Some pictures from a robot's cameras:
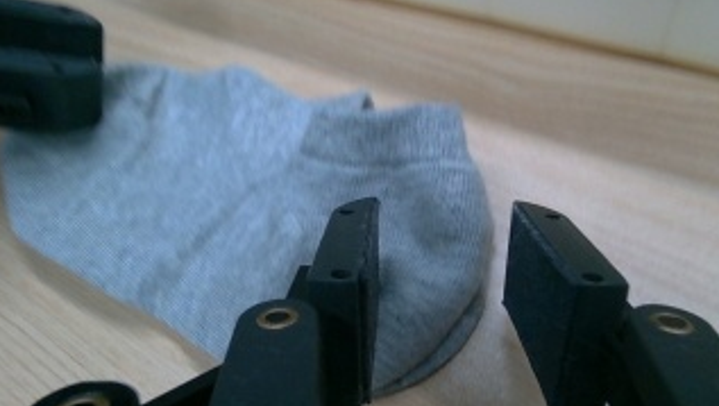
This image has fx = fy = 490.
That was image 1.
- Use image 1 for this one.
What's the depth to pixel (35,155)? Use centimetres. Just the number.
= 16.6
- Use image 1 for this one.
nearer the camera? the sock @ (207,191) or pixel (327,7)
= sock @ (207,191)
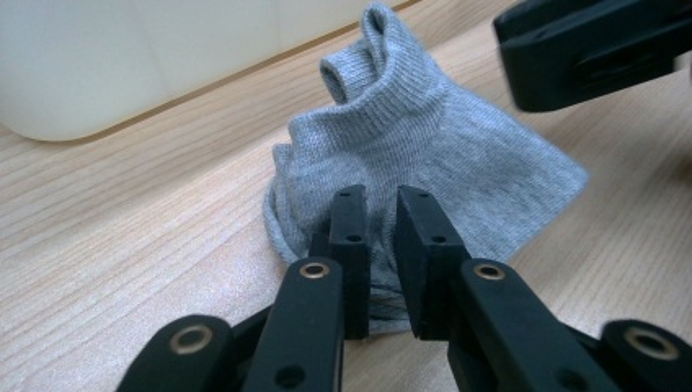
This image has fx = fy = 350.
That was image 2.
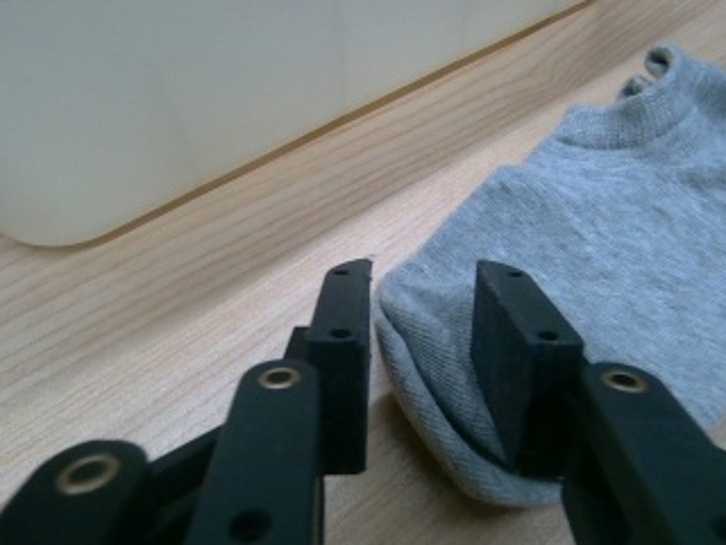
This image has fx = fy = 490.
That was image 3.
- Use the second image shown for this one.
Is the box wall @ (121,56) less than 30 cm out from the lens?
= yep
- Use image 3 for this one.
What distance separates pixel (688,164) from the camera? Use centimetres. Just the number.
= 14.1
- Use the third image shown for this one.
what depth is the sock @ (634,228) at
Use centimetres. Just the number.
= 12.1
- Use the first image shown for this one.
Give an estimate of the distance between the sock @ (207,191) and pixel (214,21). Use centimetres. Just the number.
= 10.8
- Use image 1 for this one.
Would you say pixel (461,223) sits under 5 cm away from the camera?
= nope
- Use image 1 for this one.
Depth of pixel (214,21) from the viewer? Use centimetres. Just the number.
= 21.8
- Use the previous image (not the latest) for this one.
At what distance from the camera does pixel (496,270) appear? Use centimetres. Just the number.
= 6.5
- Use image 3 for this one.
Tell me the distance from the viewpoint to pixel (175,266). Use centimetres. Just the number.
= 14.5
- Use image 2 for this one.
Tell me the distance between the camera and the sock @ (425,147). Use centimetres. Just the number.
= 9.3
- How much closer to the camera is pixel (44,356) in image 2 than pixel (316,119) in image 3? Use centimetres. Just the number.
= 7.3
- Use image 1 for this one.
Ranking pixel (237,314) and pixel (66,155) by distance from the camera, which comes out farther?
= pixel (66,155)
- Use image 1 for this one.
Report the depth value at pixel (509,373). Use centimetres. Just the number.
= 10.4
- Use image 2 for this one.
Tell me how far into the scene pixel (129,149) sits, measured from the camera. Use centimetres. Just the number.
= 14.1
